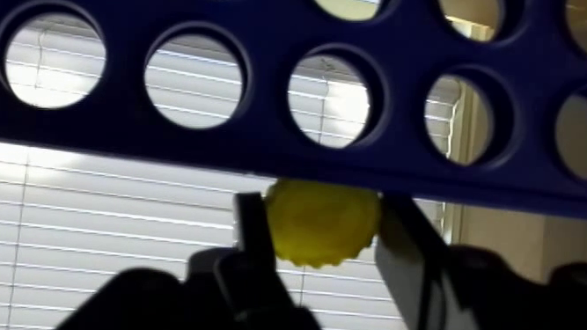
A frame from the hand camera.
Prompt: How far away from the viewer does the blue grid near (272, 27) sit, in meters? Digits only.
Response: 0.157

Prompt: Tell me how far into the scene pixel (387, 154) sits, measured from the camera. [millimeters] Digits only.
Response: 162

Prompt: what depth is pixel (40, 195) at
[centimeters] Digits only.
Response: 66.9

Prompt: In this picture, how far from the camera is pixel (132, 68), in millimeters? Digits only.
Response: 148

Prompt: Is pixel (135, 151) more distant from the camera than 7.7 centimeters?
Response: Yes.

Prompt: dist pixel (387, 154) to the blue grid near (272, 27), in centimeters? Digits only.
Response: 4.2

